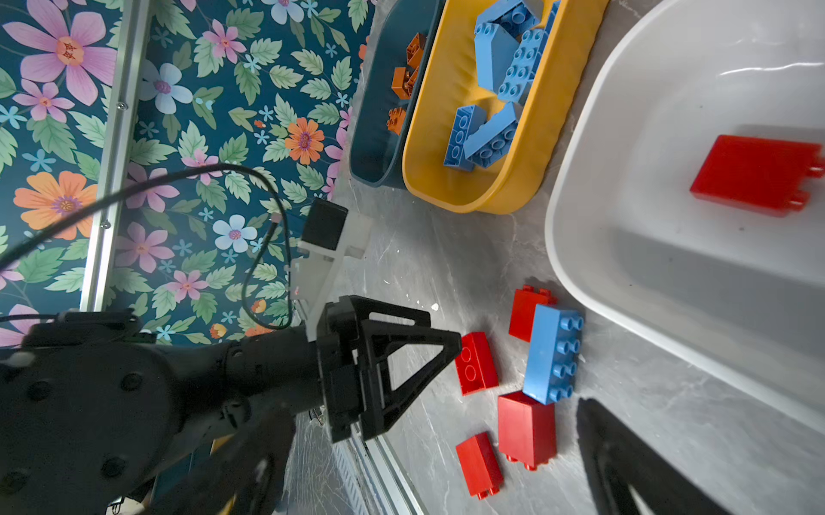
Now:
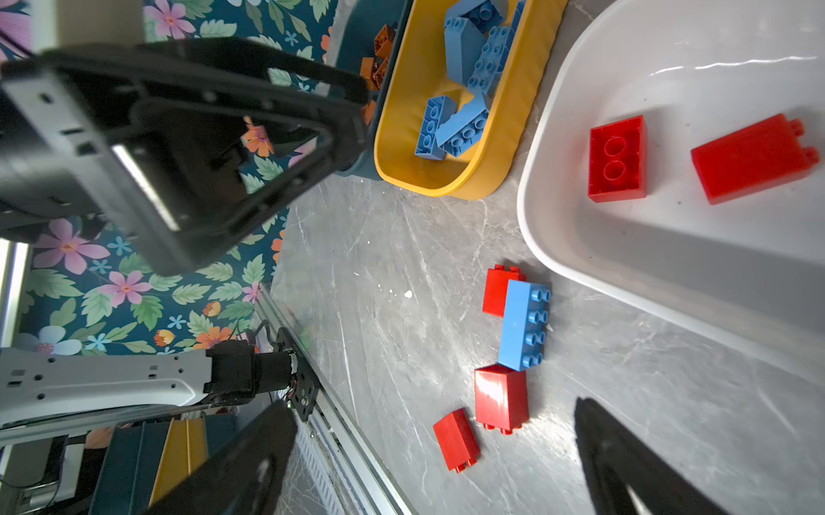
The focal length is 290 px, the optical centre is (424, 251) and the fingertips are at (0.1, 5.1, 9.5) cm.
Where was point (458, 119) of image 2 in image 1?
[487, 129]
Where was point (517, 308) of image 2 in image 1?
[545, 335]
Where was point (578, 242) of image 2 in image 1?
[613, 269]
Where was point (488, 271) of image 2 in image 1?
[515, 292]
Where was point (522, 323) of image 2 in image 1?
[549, 352]
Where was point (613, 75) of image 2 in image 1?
[664, 78]
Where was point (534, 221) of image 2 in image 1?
[563, 246]
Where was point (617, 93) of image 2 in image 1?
[669, 99]
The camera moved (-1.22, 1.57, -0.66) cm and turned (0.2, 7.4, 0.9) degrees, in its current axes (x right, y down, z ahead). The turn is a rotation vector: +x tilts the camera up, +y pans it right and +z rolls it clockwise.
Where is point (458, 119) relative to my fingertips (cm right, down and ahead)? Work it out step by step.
Match in image 1: (487, 129)
Lens distortion: small
With the camera's turn undone = (487, 129) rotated by (-0.2, -7.4, -0.9) degrees = (447, 132)
Shift in y = 132 - 119 = 13 px
Pixels from centre = 132 - 251 = -119 px
Depth = (focal length * move down - pixels from centre * move ahead) / shift = (290 * 1.57 - (-119) * (-0.66)) / 13 = (455.3 - 78.54) / 13 = 376.76 / 13 = 29.0 cm
Right of the camera: about 3.3 cm
Down from the camera: about -12.3 cm
Offset = (right, down, depth) - fingertips = (3.3, -12.3, 29.0) - (0.1, 5.1, 9.5) = (3.2, -17.4, 19.5) cm
Between the fingers? no
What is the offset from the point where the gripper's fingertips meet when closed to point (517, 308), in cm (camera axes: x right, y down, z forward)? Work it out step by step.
Match in image 1: (545, 335)
Lens distortion: small
With the camera's turn undone = (545, 335) rotated by (-0.2, -7.4, -0.9) degrees = (504, 331)
Shift in y = 331 - 308 = 23 px
Pixels from centre = 331 - 251 = 80 px
Depth = (focal length * move down - pixels from centre * move ahead) / shift = (290 * 1.57 - 80 * (-0.66)) / 23 = (455.3 - (-52.8)) / 23 = 508.1 / 23 = 22.1 cm
Right of the camera: about 7.1 cm
Down from the camera: about 4.1 cm
Offset = (right, down, depth) - fingertips = (7.1, 4.1, 22.1) - (0.1, 5.1, 9.5) = (7.0, -1.0, 12.6) cm
Between the fingers? no
